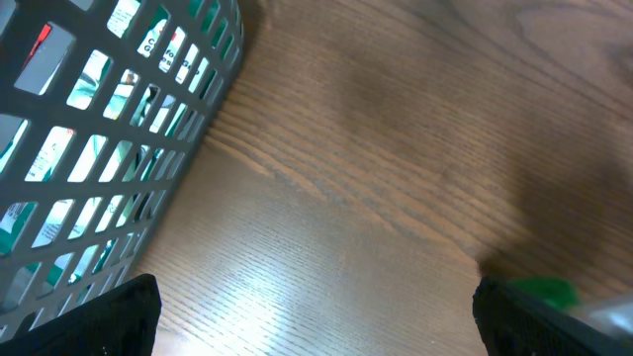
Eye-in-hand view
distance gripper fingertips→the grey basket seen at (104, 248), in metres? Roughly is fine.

0.21

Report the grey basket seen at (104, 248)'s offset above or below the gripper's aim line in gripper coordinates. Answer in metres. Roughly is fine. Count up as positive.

-0.08

